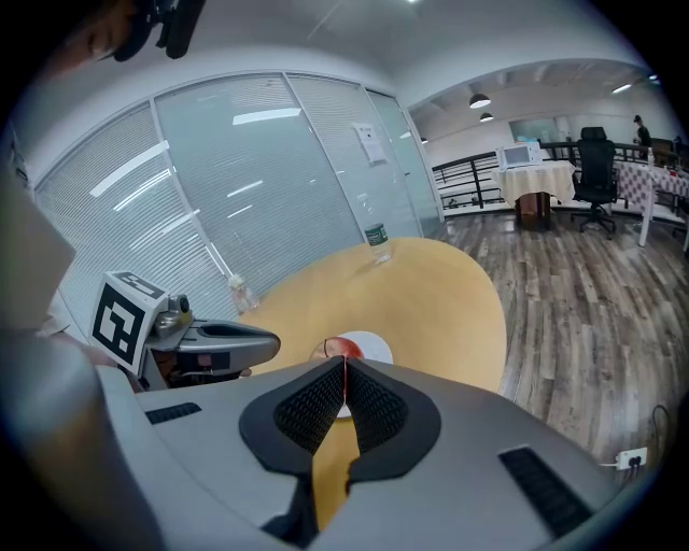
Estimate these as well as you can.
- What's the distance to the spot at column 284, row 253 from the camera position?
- The distance between the lens and the spot at column 284, row 253 is 1042 millimetres.
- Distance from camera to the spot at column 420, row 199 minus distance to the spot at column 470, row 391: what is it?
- The spot at column 420, row 199 is more remote from the camera than the spot at column 470, row 391 by 2038 millimetres.
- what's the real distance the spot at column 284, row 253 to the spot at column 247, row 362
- Taking depth into account, the spot at column 284, row 253 and the spot at column 247, row 362 are 979 millimetres apart.
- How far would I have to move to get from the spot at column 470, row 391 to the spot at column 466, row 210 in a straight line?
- The vector from the spot at column 470, row 391 to the spot at column 466, row 210 has a length of 3290 millimetres.
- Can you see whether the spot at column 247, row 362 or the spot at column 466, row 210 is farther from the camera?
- Depth comparison of the spot at column 247, row 362 and the spot at column 466, row 210: the farther is the spot at column 466, row 210.
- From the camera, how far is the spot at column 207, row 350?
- Relative to the camera, the spot at column 207, row 350 sits at a depth of 114 millimetres.
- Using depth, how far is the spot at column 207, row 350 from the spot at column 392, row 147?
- The direct distance between the spot at column 207, row 350 and the spot at column 392, row 147 works out to 2371 millimetres.
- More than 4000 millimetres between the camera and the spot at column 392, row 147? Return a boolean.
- False
